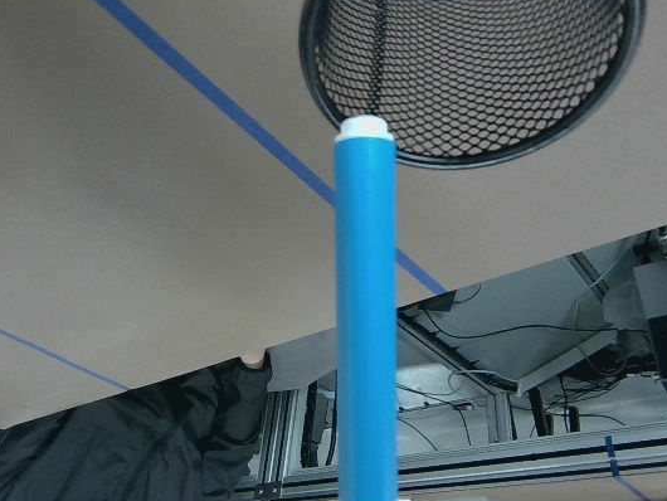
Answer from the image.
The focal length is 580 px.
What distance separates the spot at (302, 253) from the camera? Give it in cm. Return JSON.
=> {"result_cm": 41.2}
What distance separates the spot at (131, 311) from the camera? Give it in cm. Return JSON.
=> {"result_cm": 50.8}
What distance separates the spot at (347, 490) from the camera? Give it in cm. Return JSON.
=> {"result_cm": 13.5}
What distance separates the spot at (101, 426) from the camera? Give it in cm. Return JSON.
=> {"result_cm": 103.0}
